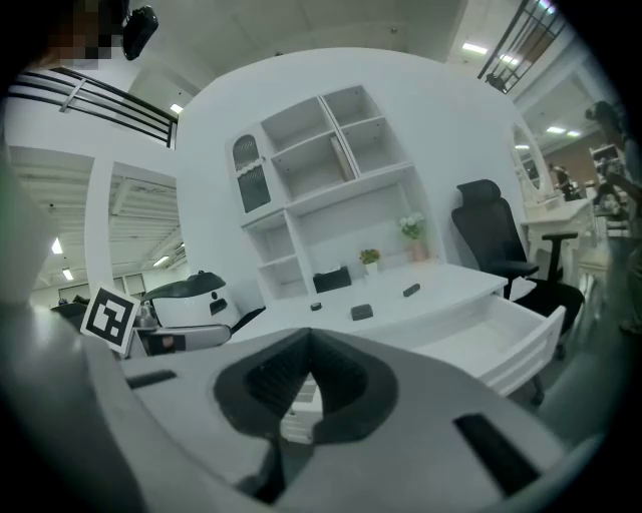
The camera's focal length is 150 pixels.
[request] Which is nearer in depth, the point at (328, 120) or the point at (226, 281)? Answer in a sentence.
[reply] For the point at (328, 120) versus the point at (226, 281), closer to the camera is the point at (328, 120).
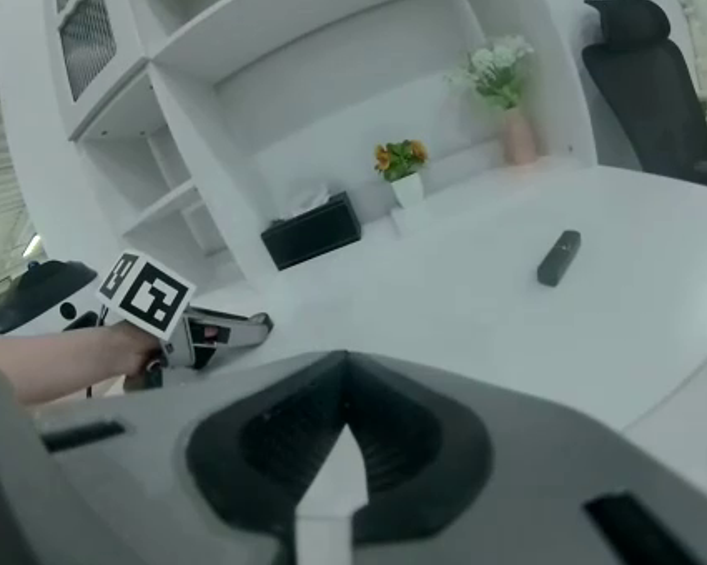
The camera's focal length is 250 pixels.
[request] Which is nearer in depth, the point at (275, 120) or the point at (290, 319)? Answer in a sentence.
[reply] For the point at (275, 120) versus the point at (290, 319), closer to the camera is the point at (290, 319).
